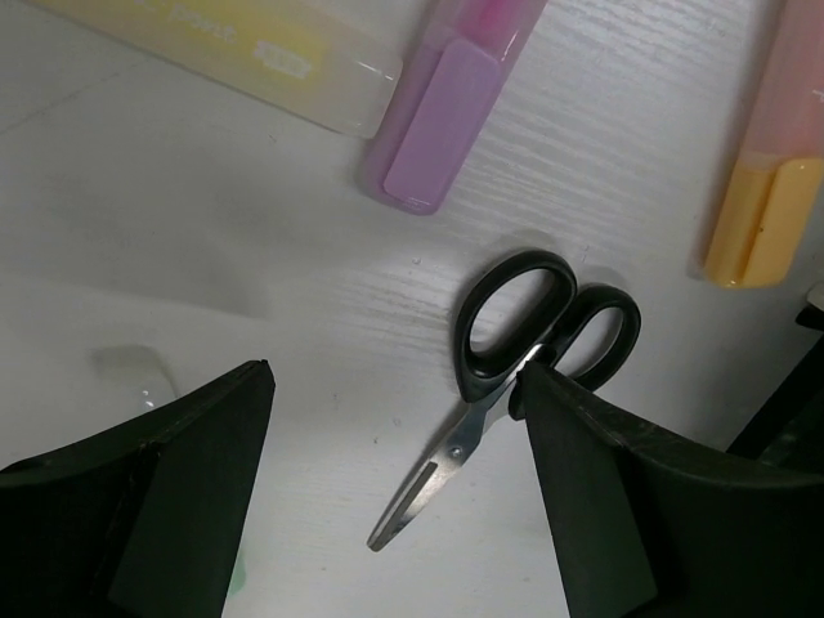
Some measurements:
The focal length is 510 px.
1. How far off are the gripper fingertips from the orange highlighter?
0.125 m
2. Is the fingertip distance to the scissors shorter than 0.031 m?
no
